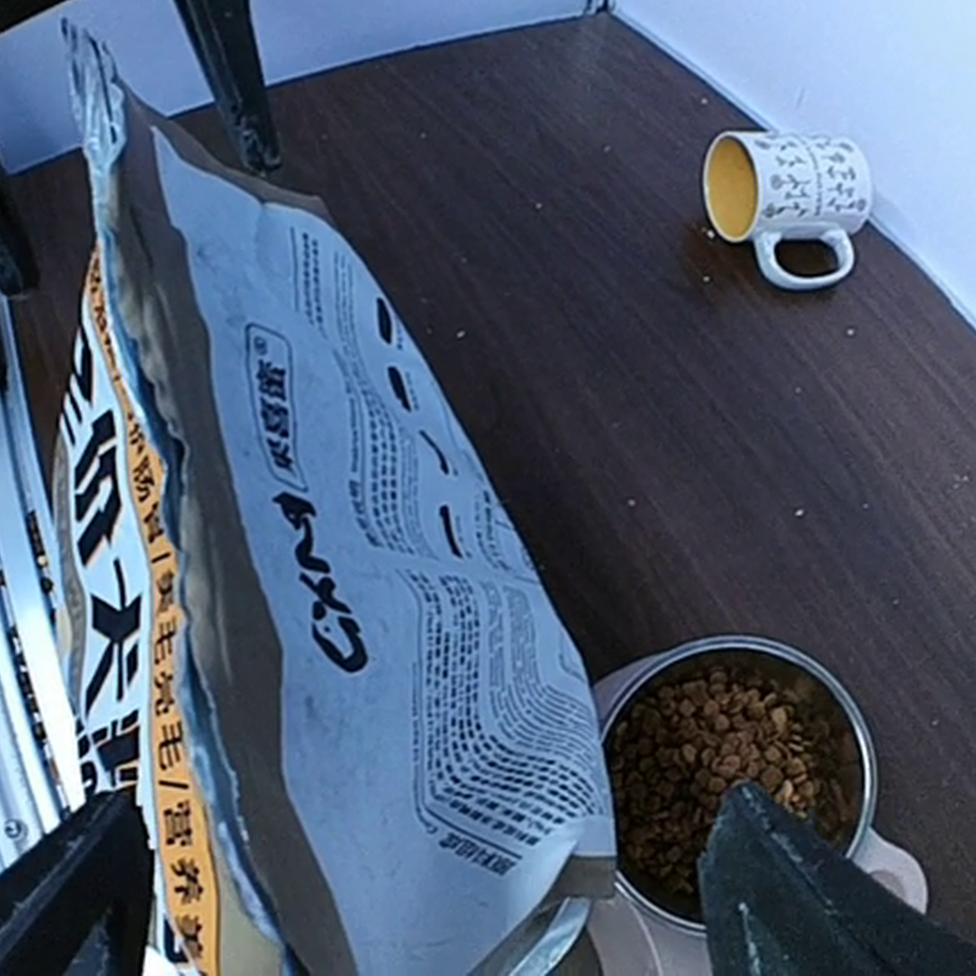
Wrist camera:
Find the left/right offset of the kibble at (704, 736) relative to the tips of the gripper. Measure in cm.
12.7 cm right.
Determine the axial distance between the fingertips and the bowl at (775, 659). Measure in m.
Around 0.193 m.
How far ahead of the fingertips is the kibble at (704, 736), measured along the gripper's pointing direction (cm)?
Around 16.5 cm.
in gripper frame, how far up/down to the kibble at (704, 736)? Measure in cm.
16.3 cm down.
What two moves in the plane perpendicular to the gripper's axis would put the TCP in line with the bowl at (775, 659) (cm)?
16.7 cm right, 14.4 cm down.
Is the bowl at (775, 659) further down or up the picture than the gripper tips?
Up.
